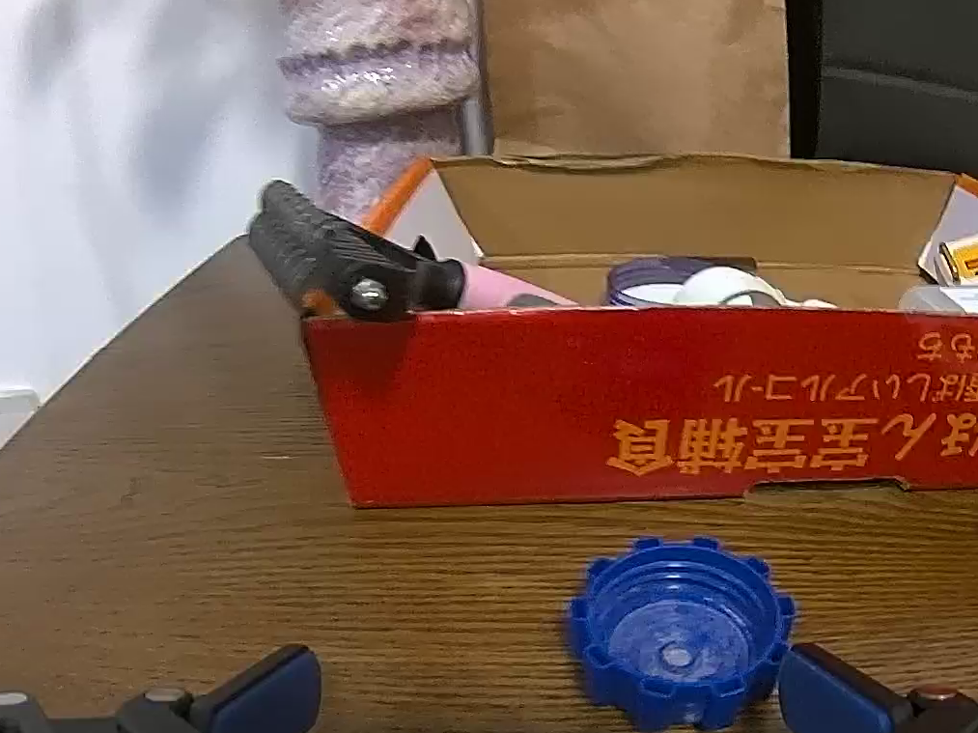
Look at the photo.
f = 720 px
* **the blue cap near (681, 632) width estimate (cm):** 5.1
* **lens-to-blue cap near (681, 632) distance (cm):** 16.8
* **measured depth of the red box near (515, 406) (cm):** 20.5
